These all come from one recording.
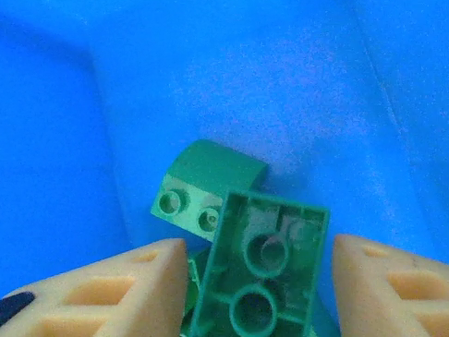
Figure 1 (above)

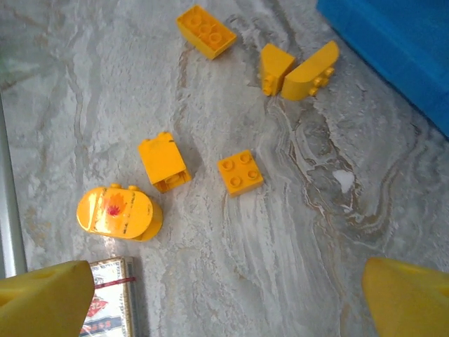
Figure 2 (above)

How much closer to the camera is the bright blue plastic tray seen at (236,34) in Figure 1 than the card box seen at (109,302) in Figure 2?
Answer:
46mm
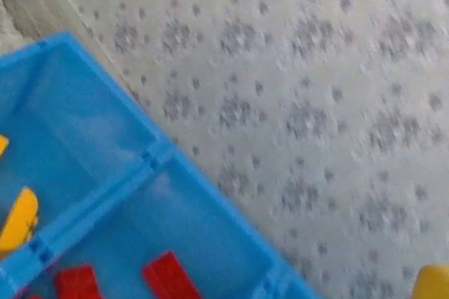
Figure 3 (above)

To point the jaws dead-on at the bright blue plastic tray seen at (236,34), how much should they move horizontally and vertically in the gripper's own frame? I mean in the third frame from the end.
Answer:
left: 9mm and up: 36mm
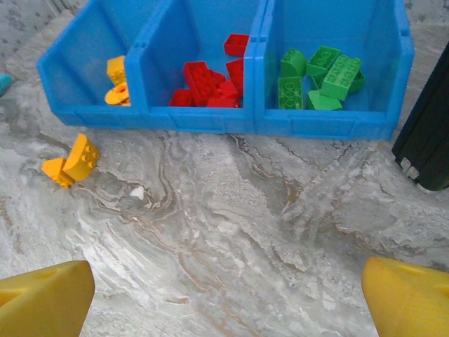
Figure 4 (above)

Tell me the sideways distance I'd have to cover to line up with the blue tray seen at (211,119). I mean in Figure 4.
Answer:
left: 18mm
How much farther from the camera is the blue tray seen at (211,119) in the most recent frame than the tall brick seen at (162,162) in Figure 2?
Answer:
114mm
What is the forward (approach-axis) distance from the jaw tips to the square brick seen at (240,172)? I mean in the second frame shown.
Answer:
145mm
